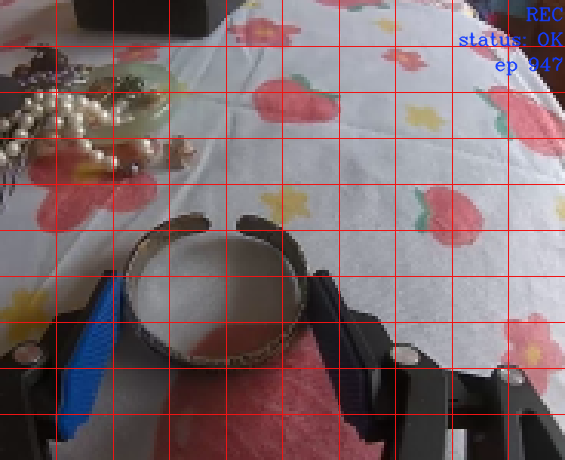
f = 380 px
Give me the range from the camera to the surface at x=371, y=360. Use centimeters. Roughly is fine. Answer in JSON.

{"estimate_cm": 8}

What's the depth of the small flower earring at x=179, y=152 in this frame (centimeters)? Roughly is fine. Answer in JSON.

{"estimate_cm": 16}

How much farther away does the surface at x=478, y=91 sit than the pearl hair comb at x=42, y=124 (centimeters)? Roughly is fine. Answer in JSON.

{"estimate_cm": 8}

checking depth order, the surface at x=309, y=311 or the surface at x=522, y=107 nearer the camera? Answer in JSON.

{"estimate": "surface at x=309, y=311"}

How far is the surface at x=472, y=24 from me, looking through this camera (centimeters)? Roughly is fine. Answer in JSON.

{"estimate_cm": 33}

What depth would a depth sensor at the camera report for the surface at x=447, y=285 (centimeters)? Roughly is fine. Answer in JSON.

{"estimate_cm": 14}

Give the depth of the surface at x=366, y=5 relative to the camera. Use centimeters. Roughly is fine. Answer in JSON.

{"estimate_cm": 33}

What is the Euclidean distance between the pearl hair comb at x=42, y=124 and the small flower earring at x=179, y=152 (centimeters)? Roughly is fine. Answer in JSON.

{"estimate_cm": 7}

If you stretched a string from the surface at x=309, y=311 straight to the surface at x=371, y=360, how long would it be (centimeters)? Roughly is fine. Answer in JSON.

{"estimate_cm": 4}

